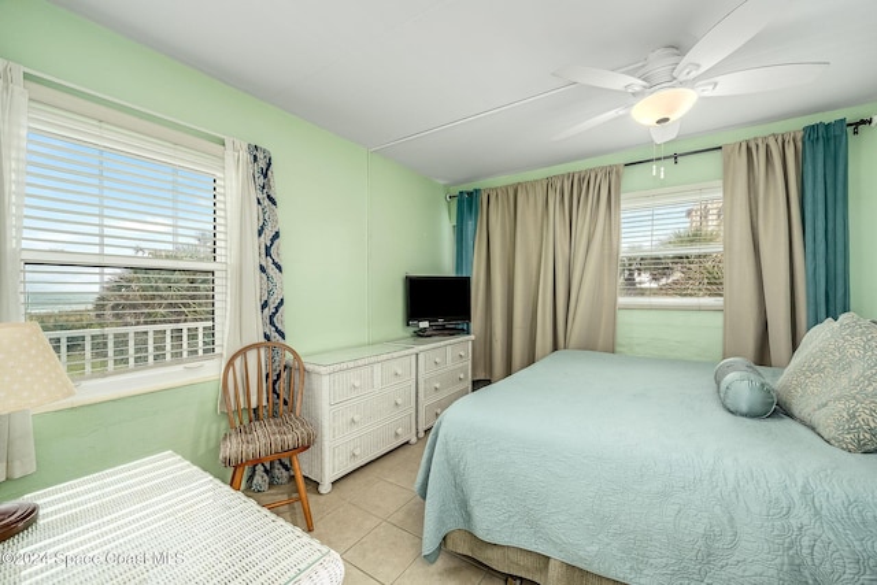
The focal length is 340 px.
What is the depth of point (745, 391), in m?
1.464
